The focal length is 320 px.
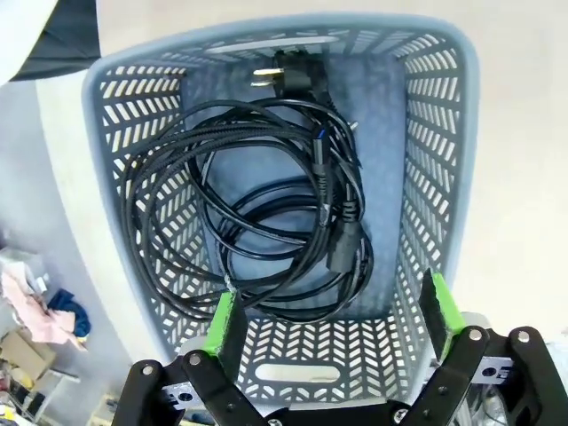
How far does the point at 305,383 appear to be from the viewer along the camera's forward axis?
0.282 metres

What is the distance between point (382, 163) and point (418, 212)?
0.203ft

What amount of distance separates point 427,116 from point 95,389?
11.644ft

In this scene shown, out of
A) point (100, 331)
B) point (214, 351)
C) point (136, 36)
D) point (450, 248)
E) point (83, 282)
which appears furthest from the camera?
point (100, 331)

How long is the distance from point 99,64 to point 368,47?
0.180 m

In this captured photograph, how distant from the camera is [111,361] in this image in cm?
219.2

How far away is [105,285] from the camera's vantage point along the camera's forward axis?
1738 millimetres

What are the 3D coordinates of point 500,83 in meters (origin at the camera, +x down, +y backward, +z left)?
(-0.123, -0.231, -0.197)

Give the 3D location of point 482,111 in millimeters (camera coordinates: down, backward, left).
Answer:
(-98, -245, -181)

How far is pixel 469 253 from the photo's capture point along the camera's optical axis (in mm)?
309

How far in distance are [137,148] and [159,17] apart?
0.142 meters

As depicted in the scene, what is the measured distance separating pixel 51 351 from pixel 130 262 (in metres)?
3.212

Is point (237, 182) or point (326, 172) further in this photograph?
point (237, 182)

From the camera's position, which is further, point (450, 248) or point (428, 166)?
point (428, 166)

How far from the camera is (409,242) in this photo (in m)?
0.271

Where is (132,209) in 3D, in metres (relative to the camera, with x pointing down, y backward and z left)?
(-0.006, -0.207, 0.106)

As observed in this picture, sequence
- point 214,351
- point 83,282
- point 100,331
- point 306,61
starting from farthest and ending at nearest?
point 100,331
point 83,282
point 306,61
point 214,351

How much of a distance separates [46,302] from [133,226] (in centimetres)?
229.6

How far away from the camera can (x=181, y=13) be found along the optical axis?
9.59 inches

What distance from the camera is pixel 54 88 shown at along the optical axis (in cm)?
119.3

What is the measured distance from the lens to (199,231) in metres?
0.320

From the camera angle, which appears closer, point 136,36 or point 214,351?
point 214,351

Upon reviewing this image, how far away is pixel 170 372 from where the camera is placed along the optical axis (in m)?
0.093
